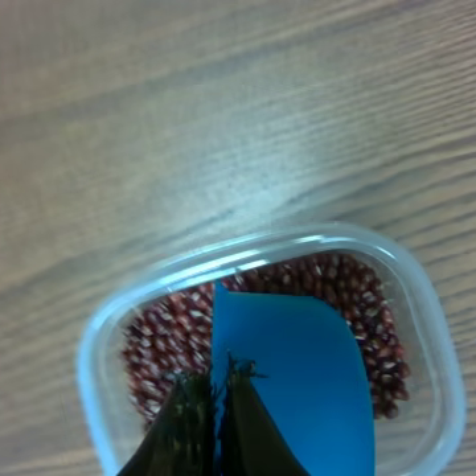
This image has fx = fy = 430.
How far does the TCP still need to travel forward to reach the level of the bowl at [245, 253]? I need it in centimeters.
9.1
